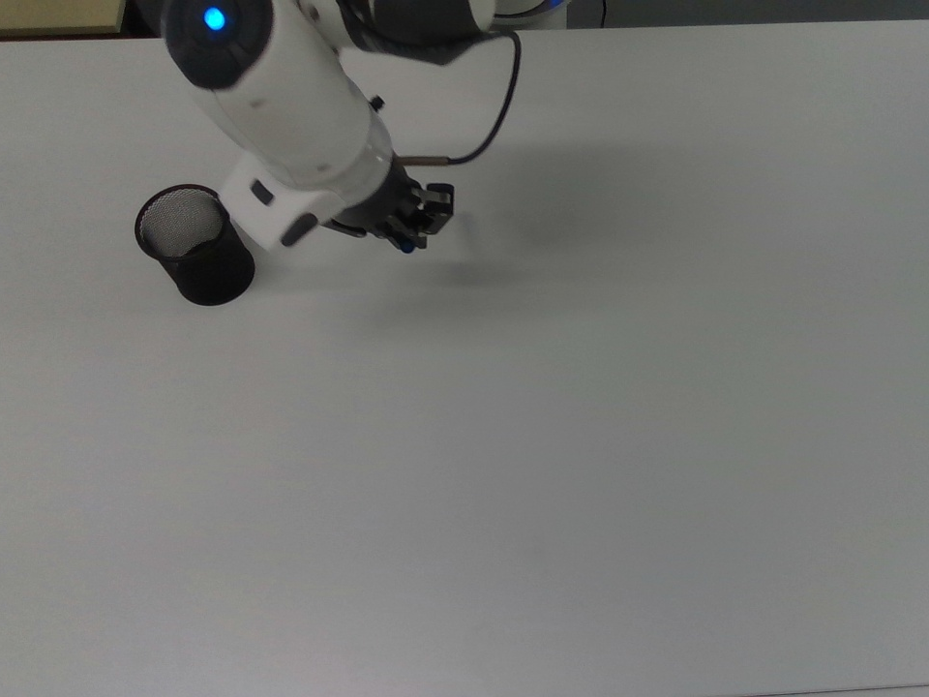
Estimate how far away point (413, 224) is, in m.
0.774
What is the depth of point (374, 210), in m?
0.682
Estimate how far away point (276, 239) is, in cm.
62.2
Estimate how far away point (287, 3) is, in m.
0.499
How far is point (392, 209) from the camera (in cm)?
69.8
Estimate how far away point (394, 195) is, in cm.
68.7
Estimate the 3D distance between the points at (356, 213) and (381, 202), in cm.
2.1
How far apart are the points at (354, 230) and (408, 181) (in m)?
0.102
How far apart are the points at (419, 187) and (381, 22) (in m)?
0.199
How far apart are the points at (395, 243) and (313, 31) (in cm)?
30.8
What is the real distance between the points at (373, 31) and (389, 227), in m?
0.270
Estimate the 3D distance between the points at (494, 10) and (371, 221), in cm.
20.6
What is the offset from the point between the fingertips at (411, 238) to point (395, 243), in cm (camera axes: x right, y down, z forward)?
-1.2, 0.7, -2.0
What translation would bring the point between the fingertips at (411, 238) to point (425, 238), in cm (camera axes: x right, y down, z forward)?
1.7, 0.3, -2.0
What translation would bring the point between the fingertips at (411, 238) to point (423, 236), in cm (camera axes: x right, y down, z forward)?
1.6, 0.2, -2.8
